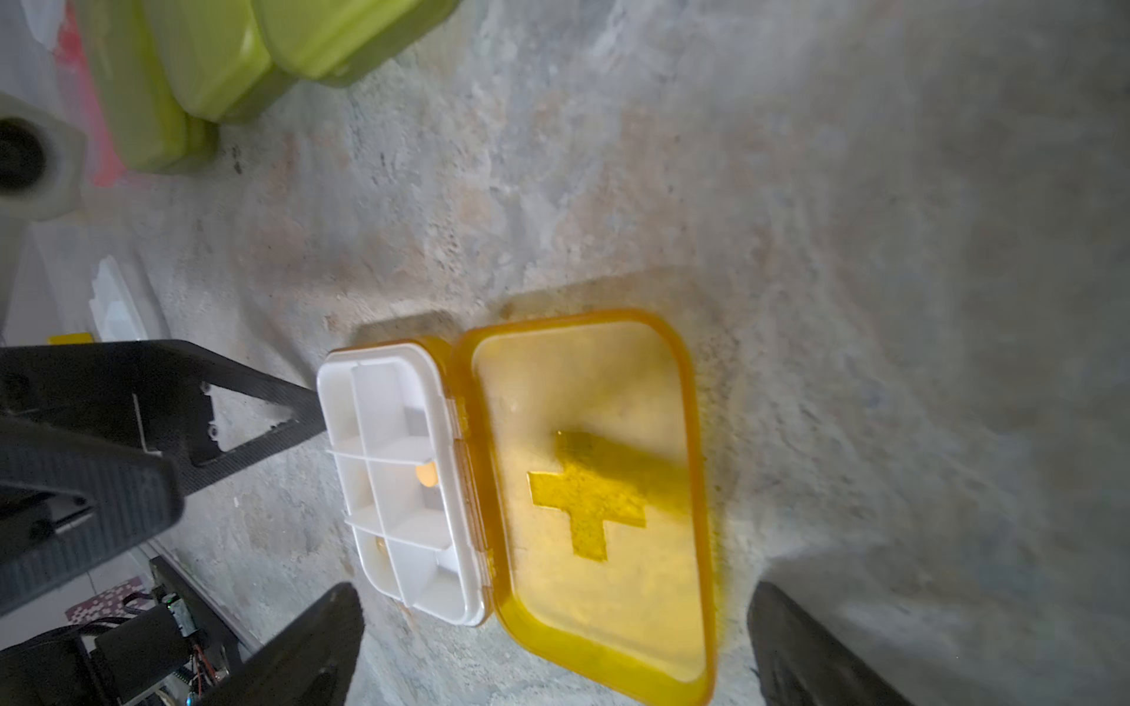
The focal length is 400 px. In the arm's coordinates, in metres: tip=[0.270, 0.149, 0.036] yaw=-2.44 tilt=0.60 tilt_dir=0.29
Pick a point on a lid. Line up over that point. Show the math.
Lid: at (598, 489)
Where the gripper would land: (600, 536)
Error right in the picture ≈ -0.001 m
Error up in the picture ≈ 0.015 m
Picture right, in the arm's axes = (cos(yaw), sin(yaw)) = (cos(-2.44), sin(-2.44)) = (-0.764, -0.645)
Picture up, in the arm's axes = (-sin(yaw), cos(yaw)) = (0.645, -0.764)
Move = error right × picture right + error up × picture up = -0.001 × (-0.764, -0.645) + 0.015 × (0.645, -0.764) = (0.010, -0.011) m
Goal = tip + move = (0.270, 0.149) + (0.010, -0.011) = (0.280, 0.138) m
Length of the move = √(0.010² + (-0.011)²) = 0.015 m
Already lined up (within 0.02 m)? 0.015 < 0.02, so yes
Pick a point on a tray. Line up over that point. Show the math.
Tray: at (398, 477)
Where the gripper would land: (600, 536)
Error right in the picture ≈ -0.080 m
Error up in the picture ≈ 0.000 m
Picture right, in the arm's axes = (cos(yaw), sin(yaw)) = (cos(-2.44), sin(-2.44)) = (-0.764, -0.645)
Picture up, in the arm's axes = (-sin(yaw), cos(yaw)) = (0.645, -0.764)
Move = error right × picture right + error up × picture up = -0.080 × (-0.764, -0.645) + 0.000 × (0.645, -0.764) = (0.061, 0.052) m
Goal = tip + move = (0.270, 0.149) + (0.061, 0.052) = (0.331, 0.201) m
Length of the move = √(0.061² + 0.052²) = 0.080 m
Already lined up (within 0.02 m)? 0.080 ≥ 0.02, so no
